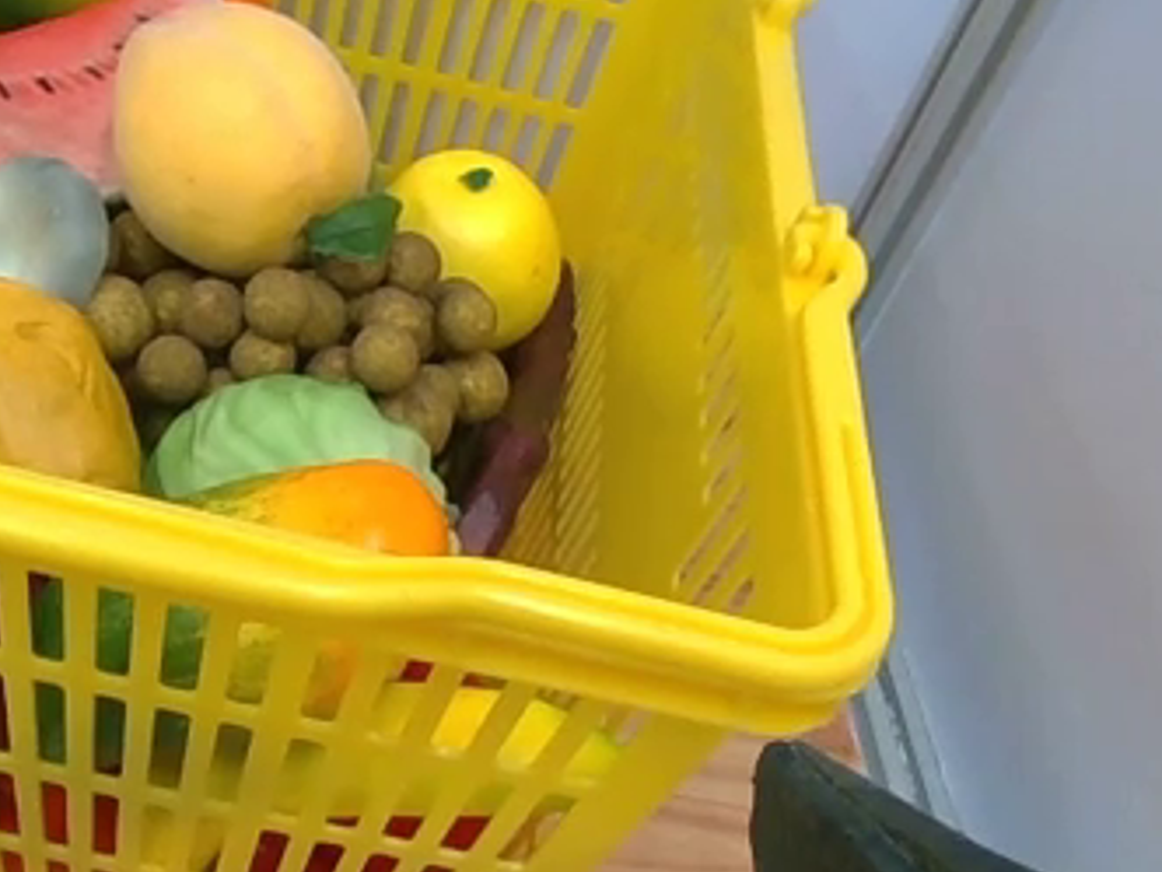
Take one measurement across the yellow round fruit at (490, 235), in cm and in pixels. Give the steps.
True size ≈ 7.4 cm
Opposite edges: (432, 156), (544, 309)
Apparent size = √((544 − 432)² + (309 − 156)²) = 190 px
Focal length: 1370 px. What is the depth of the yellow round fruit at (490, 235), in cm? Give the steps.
Distance from the camera = focal length × true size / apparent size = 1370 × 7.4 / 190 = 53.4 cm
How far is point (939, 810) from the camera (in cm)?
60.4
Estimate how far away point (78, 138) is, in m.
0.463
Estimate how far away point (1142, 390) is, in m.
0.523
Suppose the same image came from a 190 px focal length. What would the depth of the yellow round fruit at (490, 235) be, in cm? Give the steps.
Distance from the camera = focal length × true size / apparent size = 190 × 7.4 / 190 = 7.4 cm
